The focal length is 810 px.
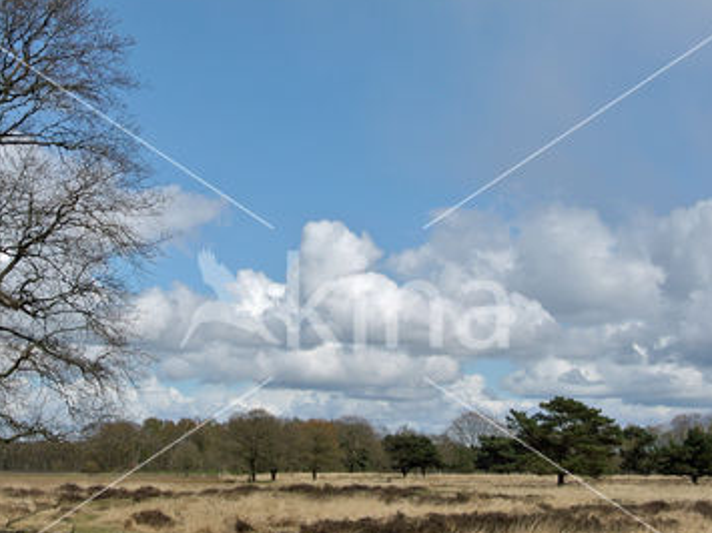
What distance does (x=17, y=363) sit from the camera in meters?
15.6

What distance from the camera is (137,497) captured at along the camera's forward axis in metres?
37.0

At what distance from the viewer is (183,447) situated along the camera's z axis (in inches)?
2425

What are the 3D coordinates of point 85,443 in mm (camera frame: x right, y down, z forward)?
(-5445, 3582, 16039)

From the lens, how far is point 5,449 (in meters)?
16.0

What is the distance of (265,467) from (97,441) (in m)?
61.4

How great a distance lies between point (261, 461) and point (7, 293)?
200 ft

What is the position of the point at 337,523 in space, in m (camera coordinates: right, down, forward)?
(-0.53, 7.54, 23.24)

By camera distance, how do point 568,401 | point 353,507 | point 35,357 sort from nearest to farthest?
point 35,357, point 353,507, point 568,401

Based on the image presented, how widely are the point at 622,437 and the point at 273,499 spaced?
3247cm

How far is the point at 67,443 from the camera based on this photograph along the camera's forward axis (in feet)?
52.8

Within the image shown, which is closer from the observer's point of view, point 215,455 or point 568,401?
point 568,401

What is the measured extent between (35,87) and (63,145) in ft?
4.08

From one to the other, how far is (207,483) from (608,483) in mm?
30540

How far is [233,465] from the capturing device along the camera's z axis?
7604 cm

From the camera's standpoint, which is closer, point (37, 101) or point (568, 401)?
point (37, 101)

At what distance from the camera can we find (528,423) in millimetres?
55882

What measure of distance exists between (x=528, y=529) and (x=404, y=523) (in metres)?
3.73

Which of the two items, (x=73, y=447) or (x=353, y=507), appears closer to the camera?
(x=73, y=447)

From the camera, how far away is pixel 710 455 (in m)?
67.5

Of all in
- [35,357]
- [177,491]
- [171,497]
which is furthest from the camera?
[177,491]

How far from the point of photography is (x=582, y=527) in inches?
853

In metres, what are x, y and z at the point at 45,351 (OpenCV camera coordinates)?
(-6.12, 1.69, 15.77)
